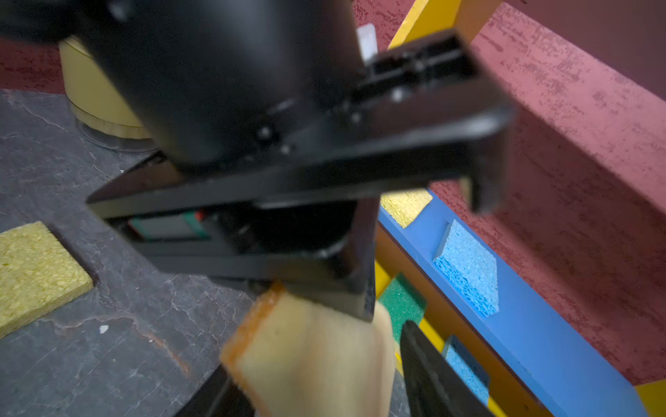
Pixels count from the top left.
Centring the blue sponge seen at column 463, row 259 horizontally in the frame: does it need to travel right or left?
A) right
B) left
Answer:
B
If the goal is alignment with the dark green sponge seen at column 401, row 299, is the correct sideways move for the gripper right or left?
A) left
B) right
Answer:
B
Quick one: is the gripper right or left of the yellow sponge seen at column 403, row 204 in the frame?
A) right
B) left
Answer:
B
